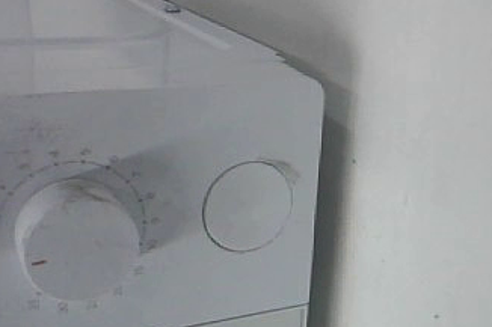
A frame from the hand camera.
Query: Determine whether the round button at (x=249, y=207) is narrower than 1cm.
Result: No
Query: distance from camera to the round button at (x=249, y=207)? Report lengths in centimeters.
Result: 27.6
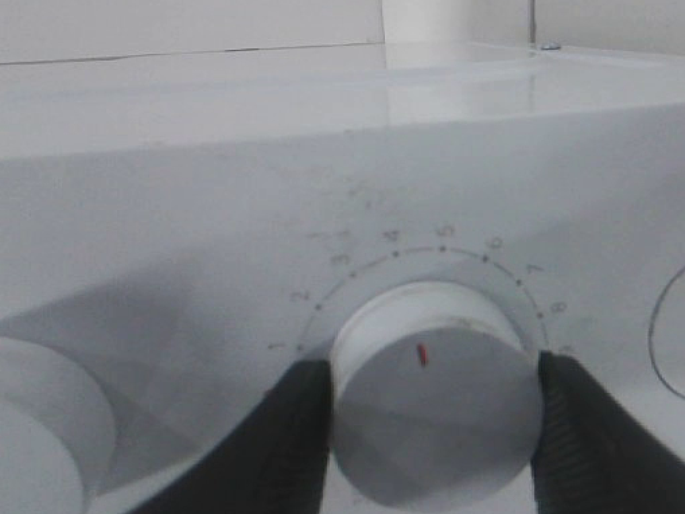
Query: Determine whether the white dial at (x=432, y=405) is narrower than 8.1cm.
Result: Yes
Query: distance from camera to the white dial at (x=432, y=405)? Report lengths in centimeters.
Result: 11.0
